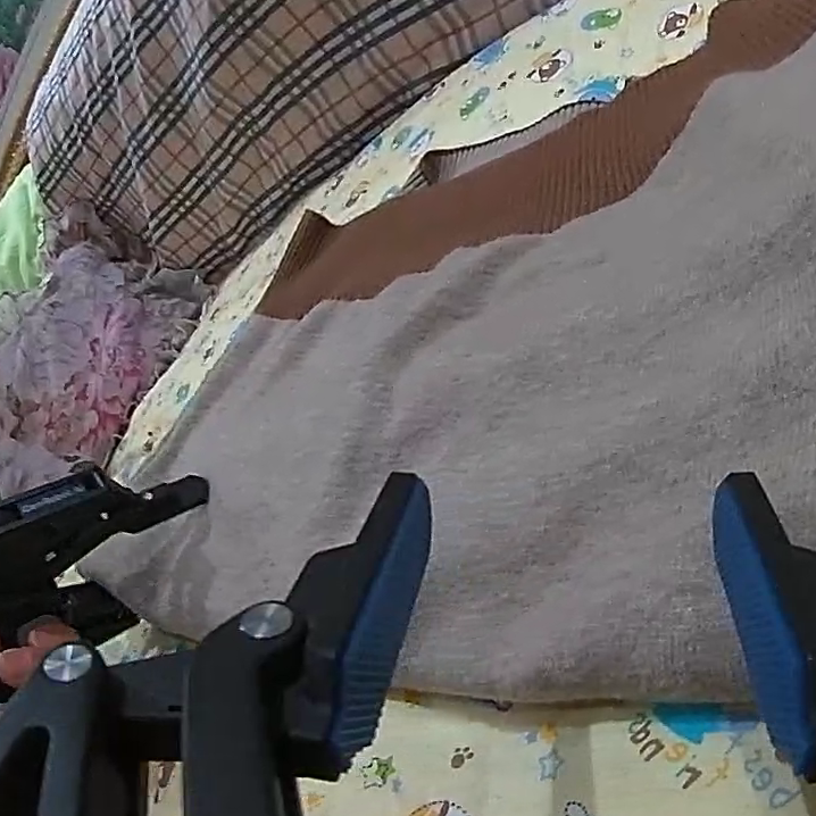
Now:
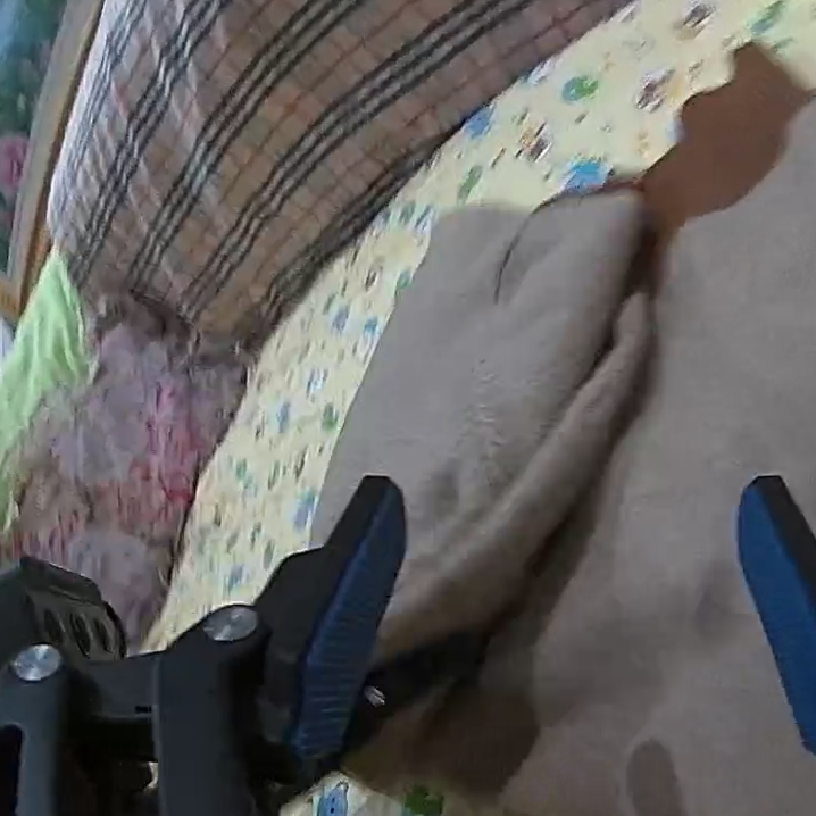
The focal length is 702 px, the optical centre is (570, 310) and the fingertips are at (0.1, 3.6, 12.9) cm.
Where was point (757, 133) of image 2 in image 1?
[794, 15]
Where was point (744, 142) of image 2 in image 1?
[780, 25]
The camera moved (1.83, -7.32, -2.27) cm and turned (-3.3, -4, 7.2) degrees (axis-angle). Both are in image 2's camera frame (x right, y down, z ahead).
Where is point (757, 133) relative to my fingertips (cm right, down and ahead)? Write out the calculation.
Same point in image 1: (794, 15)
Lens distortion: too large to triangulate
Estimated depth ≈ 25.5 cm
Right of the camera ≈ 7.1 cm
Down from the camera ≈ -6.8 cm
From the fingertips = (right, down, depth) - fingertips = (7.1, -6.8, 25.5) - (0.1, 3.6, 12.9) = (7.0, -10.4, 12.6) cm
Would closing now pinch that exact spot? no
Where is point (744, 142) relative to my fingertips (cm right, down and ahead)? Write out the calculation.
Same point in image 1: (780, 25)
Lens distortion: too large to triangulate
Estimated depth ≈ 25.8 cm
Right of the camera ≈ 6.7 cm
Down from the camera ≈ -6.4 cm
From the fingertips = (right, down, depth) - fingertips = (6.7, -6.4, 25.8) - (0.1, 3.6, 12.9) = (6.6, -10.0, 12.9) cm
Would closing now pinch that exact spot? no
